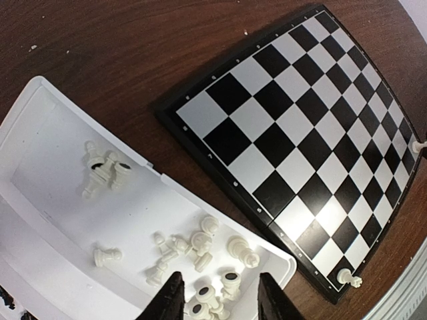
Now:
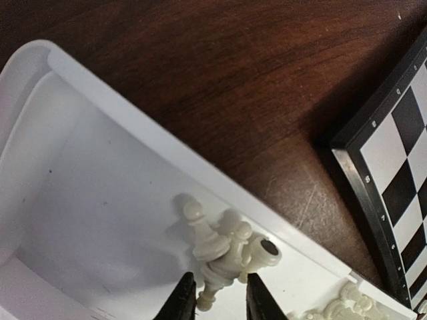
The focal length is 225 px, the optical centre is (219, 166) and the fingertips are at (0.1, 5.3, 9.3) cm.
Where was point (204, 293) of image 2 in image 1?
[90, 189]
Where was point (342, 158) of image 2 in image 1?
[163, 117]
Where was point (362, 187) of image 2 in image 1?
[181, 133]
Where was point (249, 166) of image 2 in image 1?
[121, 129]
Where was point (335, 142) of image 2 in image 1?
[157, 110]
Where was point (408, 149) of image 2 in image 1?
[229, 110]
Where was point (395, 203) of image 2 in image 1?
[224, 147]
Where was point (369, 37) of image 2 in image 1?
[207, 53]
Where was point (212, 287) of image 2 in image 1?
[92, 181]
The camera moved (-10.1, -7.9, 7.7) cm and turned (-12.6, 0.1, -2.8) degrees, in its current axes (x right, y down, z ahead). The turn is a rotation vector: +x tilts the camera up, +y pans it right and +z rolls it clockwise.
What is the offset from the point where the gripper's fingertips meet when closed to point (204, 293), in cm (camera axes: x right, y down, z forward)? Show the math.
Match in image 1: (90, 189)
Lens distortion: large, but it has little effect on this depth
Corrected for the turn = (90, 189) rotated by (12.6, -0.1, 2.8) degrees = (89, 133)
Parallax in y = 133 - 293 = -160 px
Pixels from centre = 133 - 166 = -33 px
Depth = (focal length · move down - pixels from centre · move ahead) / parallax = (225 · (-7.9) - (-33) · 7.7) / (-160) = (-1777.5 - (-254.1)) / (-160) = -1523.4 / (-160) = 9.5 cm
Right of the camera ≈ -0.7 cm
Down from the camera ≈ 6.0 cm
Offset = (right, down, depth) - fingertips = (-0.7, 6.0, 9.5) - (0.1, 5.3, 9.3) = (-0.8, 0.7, 0.2) cm
Between the fingers? yes
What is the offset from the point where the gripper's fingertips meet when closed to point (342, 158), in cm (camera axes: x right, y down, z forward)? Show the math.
Match in image 1: (163, 117)
Lens distortion: too large to triangulate
Depth by eye ≈ 9.2 cm
Right of the camera ≈ 5.6 cm
Down from the camera ≈ -0.4 cm
Offset = (right, down, depth) - fingertips = (5.6, -0.4, 9.2) - (0.1, 5.3, 9.3) = (5.5, -5.7, -0.1) cm
Between the fingers? no
